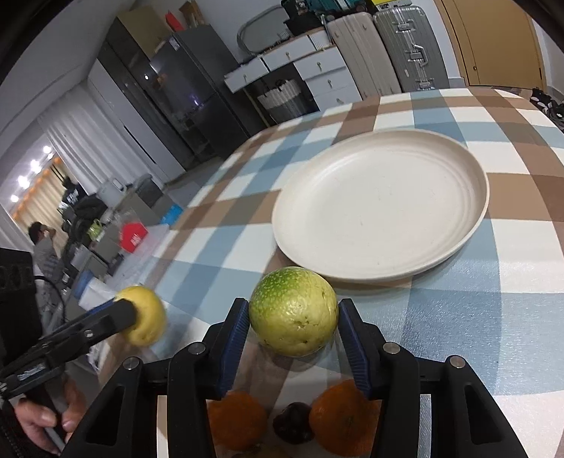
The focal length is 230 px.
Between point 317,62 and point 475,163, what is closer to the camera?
point 475,163

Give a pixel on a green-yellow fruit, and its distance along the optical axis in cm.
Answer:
[294, 316], 9.3 cm

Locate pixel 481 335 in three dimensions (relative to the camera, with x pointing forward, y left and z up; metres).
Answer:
(0.083, -0.113, -0.058)

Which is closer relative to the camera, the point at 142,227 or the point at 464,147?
the point at 464,147

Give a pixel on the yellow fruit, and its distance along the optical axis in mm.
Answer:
[145,319], 134 mm

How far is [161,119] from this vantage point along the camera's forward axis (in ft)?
7.813

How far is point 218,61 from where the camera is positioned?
1742 mm

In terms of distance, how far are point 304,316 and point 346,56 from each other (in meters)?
1.705

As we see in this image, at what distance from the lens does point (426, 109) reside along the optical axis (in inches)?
11.38

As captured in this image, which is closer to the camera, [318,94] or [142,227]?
[142,227]

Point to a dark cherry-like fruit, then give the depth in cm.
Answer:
(293, 426), 8.8 cm

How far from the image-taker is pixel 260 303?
0.106 meters

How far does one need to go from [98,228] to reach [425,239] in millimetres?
1716

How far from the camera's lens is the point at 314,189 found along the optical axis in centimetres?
25.3

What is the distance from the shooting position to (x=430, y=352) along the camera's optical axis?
97 mm

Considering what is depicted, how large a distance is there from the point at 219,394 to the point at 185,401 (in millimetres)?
13

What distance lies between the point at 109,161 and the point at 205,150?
171.9 cm

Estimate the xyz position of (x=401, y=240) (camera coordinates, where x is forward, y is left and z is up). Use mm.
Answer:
(158, -90, -7)

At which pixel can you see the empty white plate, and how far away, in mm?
(380, 204), 193 mm

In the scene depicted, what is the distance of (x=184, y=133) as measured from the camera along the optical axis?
2470 millimetres

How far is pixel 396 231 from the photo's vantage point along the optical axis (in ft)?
0.544
